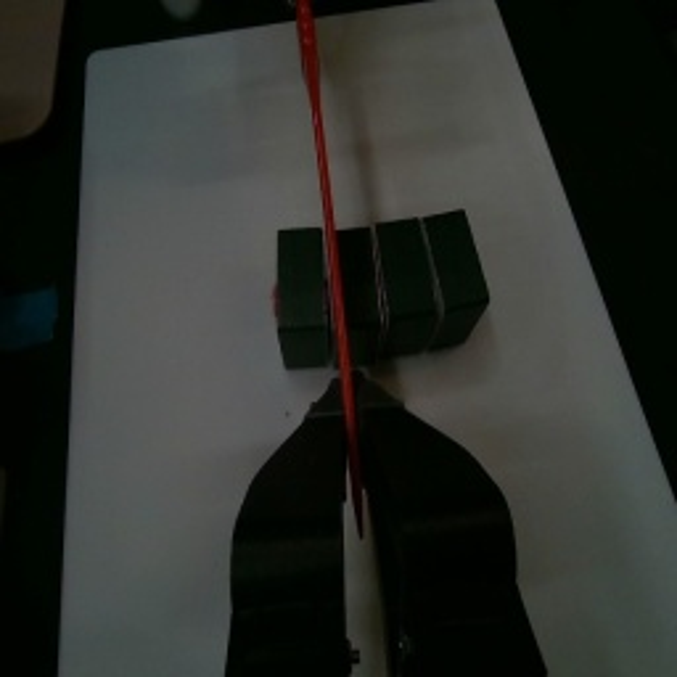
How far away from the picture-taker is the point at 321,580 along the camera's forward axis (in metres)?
0.071

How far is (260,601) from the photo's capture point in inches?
2.80

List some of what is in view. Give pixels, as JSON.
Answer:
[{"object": "roll", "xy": [387, 289]}]

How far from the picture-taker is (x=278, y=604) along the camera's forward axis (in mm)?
71

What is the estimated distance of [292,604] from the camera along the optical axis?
71 millimetres

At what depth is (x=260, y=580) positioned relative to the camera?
0.071 meters
